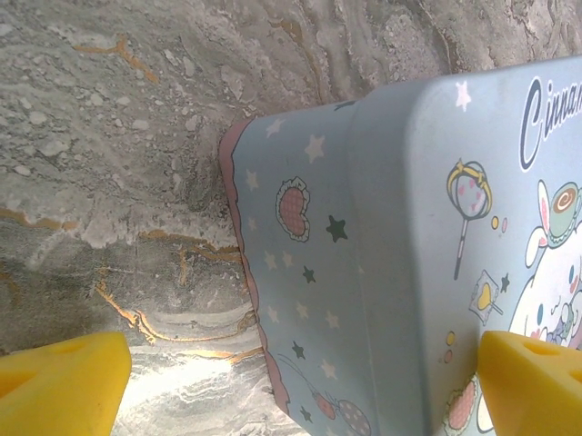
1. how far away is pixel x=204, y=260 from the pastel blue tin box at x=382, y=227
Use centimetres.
Approximately 7.0 centimetres.
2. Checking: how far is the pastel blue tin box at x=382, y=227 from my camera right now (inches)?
The camera is 2.8 inches from the pastel blue tin box at x=382, y=227.
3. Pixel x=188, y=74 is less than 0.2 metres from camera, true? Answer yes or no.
Yes.
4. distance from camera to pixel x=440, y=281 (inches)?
Looks like 2.9 inches.
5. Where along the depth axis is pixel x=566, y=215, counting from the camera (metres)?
Maybe 0.123 metres.
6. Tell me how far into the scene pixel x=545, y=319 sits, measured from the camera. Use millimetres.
Its depth is about 126 millimetres.
